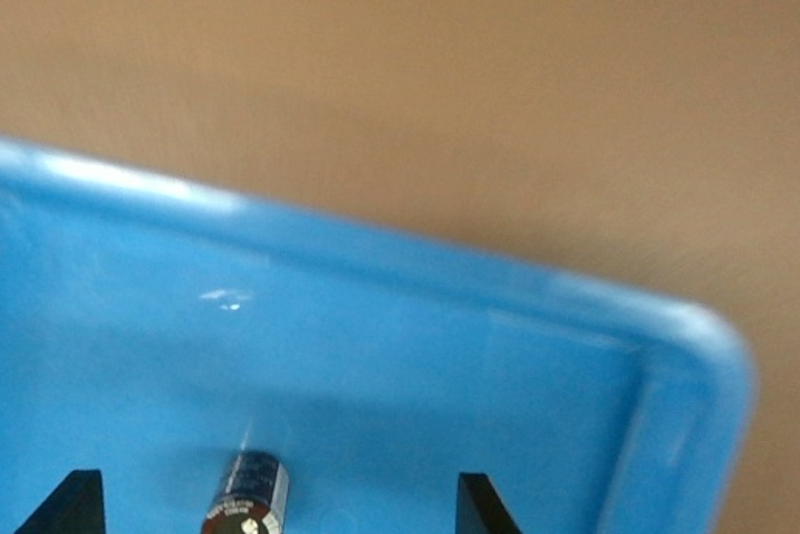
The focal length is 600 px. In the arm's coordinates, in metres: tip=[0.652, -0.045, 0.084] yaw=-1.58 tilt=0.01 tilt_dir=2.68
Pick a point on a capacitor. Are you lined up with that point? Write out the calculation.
Capacitor: at (246, 516)
Where the gripper would land: (293, 410)
Offset right in the image ≈ -0.014 m
Offset up in the image ≈ -0.021 m
Image right, in the arm's axes = (cos(yaw), sin(yaw)) = (cos(-1.58), sin(-1.58)) = (-0.009, -1.000)
Image up, in the arm's axes = (-sin(yaw), cos(yaw)) = (1.000, -0.009)
Move = offset right × image right + offset up × image up = -0.014 × (-0.009, -1.000) + (-0.021) × (1.000, -0.009) = (-0.021, 0.014) m
Target = tip + move = (0.652, -0.045) + (-0.021, 0.014) = (0.631, -0.031) m
Distance to move = √((-0.021)² + 0.014²) = 0.025 m
Lined up (within 0.02 m)? 0.025 ≥ 0.02, so no
